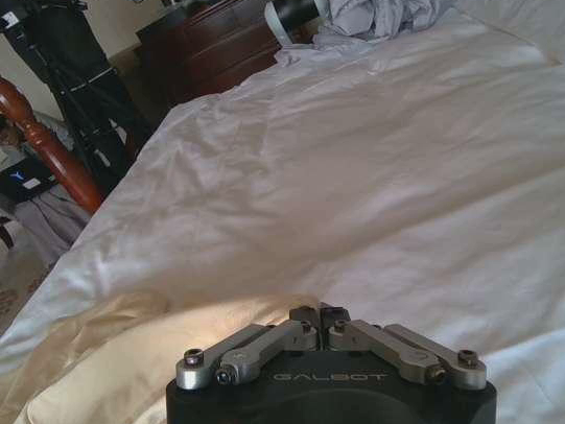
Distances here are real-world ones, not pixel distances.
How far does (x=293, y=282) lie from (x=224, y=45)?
2.775 metres

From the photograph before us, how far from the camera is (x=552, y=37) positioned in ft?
2.087

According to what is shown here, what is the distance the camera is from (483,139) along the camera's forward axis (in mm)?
537

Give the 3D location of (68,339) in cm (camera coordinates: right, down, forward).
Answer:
(-26.8, 16.1, 51.5)

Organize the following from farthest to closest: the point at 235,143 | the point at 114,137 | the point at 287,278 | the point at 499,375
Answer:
1. the point at 114,137
2. the point at 235,143
3. the point at 287,278
4. the point at 499,375

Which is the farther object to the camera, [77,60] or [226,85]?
[226,85]

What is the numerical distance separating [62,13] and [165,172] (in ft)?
4.457

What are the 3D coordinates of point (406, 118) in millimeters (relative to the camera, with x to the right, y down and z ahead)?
(209, -157, 683)

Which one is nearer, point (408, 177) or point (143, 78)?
point (408, 177)

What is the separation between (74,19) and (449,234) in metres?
2.137

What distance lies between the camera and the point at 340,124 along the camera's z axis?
0.796 m

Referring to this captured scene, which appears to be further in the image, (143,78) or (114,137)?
(143,78)

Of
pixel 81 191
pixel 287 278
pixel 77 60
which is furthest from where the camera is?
pixel 77 60

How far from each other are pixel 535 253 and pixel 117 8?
3573mm

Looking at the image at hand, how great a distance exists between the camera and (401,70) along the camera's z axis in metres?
0.906

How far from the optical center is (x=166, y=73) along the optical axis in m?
3.047

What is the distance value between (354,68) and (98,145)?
63.78 inches

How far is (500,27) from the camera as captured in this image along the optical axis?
0.818 meters

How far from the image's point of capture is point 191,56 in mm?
2978

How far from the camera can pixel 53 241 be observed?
2705mm

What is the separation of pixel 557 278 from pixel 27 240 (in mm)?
4037

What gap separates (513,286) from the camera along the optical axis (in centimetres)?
34.5

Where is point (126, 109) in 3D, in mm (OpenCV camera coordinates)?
(-808, -536, 2164)
